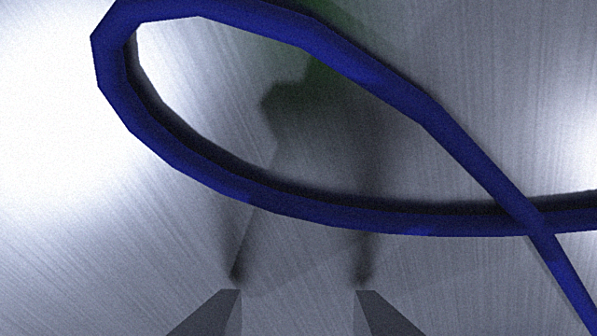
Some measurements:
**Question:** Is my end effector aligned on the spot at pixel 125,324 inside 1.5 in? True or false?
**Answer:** False

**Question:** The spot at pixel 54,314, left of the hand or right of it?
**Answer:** Left, no doubt.

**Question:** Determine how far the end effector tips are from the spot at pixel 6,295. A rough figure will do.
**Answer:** Approximately 9 cm.

